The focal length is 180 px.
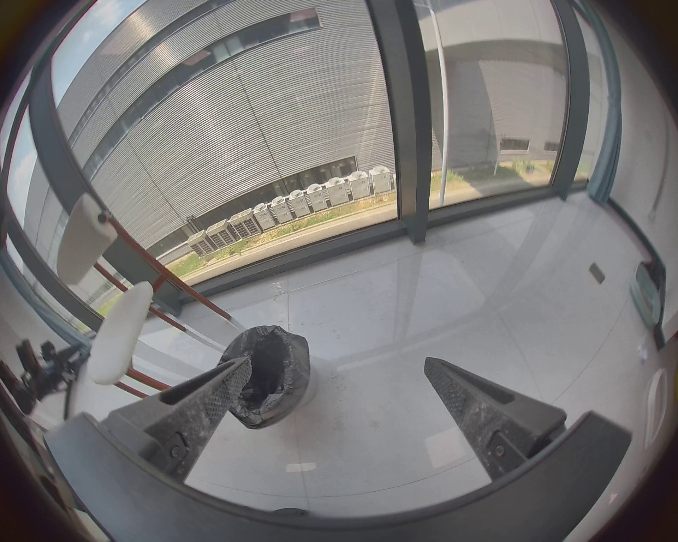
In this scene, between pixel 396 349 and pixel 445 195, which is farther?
pixel 445 195

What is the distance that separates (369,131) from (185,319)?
4.390 feet

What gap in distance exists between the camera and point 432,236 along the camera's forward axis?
2.770 feet

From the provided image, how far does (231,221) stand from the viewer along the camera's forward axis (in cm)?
75.1

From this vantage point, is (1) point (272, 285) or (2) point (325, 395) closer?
(2) point (325, 395)

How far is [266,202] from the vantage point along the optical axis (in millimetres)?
730

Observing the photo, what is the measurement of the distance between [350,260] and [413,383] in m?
0.575

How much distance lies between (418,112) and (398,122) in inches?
4.66

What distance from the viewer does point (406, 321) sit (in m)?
0.618

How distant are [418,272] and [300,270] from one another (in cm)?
55.0

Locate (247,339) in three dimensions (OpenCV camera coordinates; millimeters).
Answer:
(-240, 180, 443)

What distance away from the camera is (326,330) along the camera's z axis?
2.201 feet

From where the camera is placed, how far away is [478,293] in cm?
60.2

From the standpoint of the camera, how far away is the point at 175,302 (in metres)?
0.894

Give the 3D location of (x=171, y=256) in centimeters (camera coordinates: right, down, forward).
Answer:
(-91.7, -8.7, 79.1)

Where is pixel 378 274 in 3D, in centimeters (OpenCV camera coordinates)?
(17.5, 1.2, 77.9)

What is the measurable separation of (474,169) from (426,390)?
1.031m

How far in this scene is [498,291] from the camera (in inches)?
22.82

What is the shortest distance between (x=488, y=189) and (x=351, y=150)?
2.800ft

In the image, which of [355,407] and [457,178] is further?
[457,178]

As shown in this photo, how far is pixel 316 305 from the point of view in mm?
753
